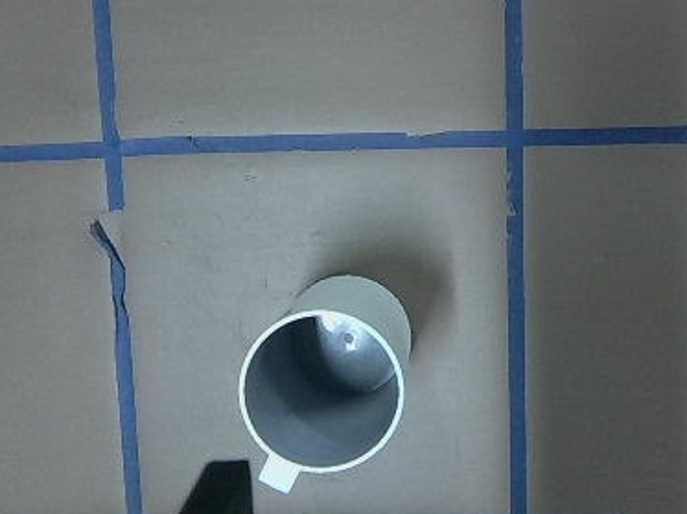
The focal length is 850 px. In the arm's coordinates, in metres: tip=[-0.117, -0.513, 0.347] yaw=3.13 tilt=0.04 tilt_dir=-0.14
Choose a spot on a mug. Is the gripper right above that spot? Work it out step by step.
Mug: at (325, 385)
Spot straight below the gripper: (482, 211)
Offset right in the image ~ -0.097 m
Offset up in the image ~ -0.105 m
Image right, in the arm's axes = (cos(yaw), sin(yaw)) = (cos(3.13), sin(3.13)) = (-1.000, 0.012)
Image up, in the arm's axes = (-sin(yaw), cos(yaw)) = (-0.012, -1.000)
Move = offset right * image right + offset up * image up = -0.097 * (-1.000, 0.012) + (-0.105) * (-0.012, -1.000) = (0.098, 0.104) m
Goal = tip + move = (-0.117, -0.513) + (0.098, 0.104) = (-0.019, -0.409) m
Distance to move = sqrt(0.098**2 + 0.104**2) = 0.143 m
Lined up (within 0.02 m)? 0.143 >= 0.02, so no
